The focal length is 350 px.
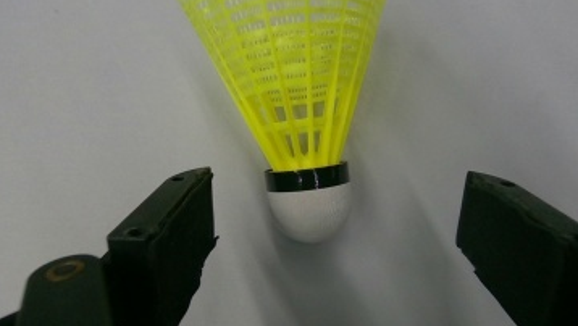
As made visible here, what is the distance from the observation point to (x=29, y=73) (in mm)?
146

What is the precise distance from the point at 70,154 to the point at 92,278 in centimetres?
9.3

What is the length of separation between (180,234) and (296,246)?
0.174 feet

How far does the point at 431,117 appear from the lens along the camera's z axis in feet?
0.418

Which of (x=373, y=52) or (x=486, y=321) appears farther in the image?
(x=373, y=52)

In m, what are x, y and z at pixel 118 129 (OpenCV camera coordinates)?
(-0.065, -0.013, 0.136)

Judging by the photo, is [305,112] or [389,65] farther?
[389,65]

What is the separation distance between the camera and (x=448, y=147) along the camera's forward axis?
0.124 meters

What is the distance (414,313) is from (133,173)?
0.109m

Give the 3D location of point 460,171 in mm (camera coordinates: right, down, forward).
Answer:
(61, 3, 122)

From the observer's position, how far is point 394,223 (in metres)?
0.118

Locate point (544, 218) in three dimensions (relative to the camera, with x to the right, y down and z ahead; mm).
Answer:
(50, 11, 67)

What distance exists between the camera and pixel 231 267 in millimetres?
119

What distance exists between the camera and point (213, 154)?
0.129 metres

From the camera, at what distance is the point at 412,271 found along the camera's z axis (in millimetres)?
113

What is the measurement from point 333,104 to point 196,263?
0.200 feet

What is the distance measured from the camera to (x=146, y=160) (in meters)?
0.131

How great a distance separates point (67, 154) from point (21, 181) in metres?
0.019

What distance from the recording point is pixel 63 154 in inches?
5.33

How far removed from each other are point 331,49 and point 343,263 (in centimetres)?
6.9

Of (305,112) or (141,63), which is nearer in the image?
(305,112)
